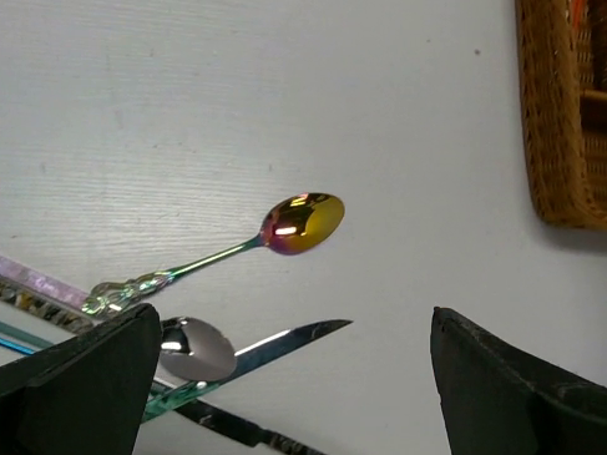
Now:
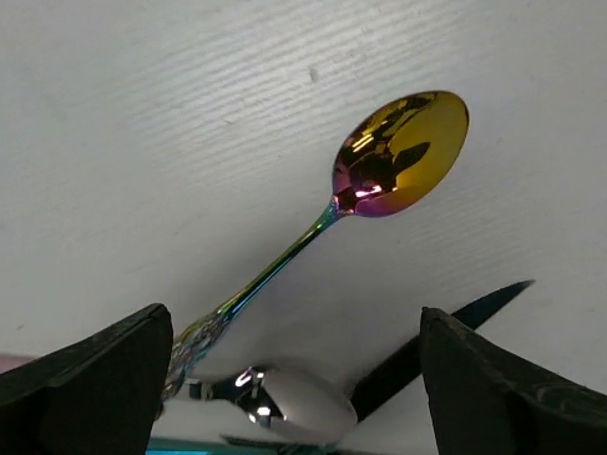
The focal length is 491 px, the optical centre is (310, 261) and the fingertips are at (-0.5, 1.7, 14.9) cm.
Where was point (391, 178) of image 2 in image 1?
[303, 226]
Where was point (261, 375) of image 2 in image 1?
[184, 323]
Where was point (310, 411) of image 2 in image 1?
[211, 350]
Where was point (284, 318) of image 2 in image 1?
[207, 293]
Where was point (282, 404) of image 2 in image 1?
[192, 343]
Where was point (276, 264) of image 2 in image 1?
[214, 258]
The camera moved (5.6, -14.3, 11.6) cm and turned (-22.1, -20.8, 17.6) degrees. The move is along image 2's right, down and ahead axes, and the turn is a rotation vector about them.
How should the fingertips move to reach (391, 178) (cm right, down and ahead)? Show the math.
Match in image 1: (303, 226)
Lens distortion: small
With the camera's turn undone = (303, 226) rotated by (22.1, 20.8, -17.6) degrees = (452, -15)
Disparity in y = -15 − 178 = -193 px
Pixels from centre = -15 − 261 = -276 px
Depth = (focal length × move down − pixels from centre × move ahead) / disparity = (491 × (-14.3) − (-276) × 11.6) / (-193) = (-7021.3 − (-3201.6)) / (-193) = -3819.7 / (-193) = 19.8 cm
Right of the camera = (x − centre x) × depth / focal length = (391 − 310) × 19.8 / 491 = 3.3 cm
Down from the camera = (y − centre y) × depth / focal length = (178 − 261) × 19.8 / 491 = -3.3 cm
Offset = (right, down, depth) − fingertips = (3.3, -3.3, 19.8) − (-0.5, 1.7, 14.9) = (3.8, -5.0, 4.9) cm
Would closing now pinch that exact spot? no
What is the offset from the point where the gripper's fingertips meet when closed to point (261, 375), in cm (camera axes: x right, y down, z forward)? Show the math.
Match in image 1: (184, 323)
Lens distortion: small
With the camera's turn undone = (184, 323) rotated by (22.1, 20.8, -17.6) degrees = (359, 140)
Disparity in y = 140 − 375 = -235 px
Pixels from centre = 140 − 261 = -121 px
Depth = (focal length × move down − pixels from centre × move ahead) / disparity = (491 × (-14.3) − (-121) × 11.6) / (-235) = (-7021.3 − (-1403.6)) / (-235) = -5617.7 / (-235) = 23.9 cm
Right of the camera = (x − centre x) × depth / focal length = (261 − 310) × 23.9 / 491 = -2.4 cm
Down from the camera = (y − centre y) × depth / focal length = (375 − 261) × 23.9 / 491 = 5.5 cm
Offset = (right, down, depth) − fingertips = (-2.4, 5.5, 23.9) − (-0.5, 1.7, 14.9) = (-1.9, 3.8, 9.0) cm
Would closing now pinch that exact spot? no
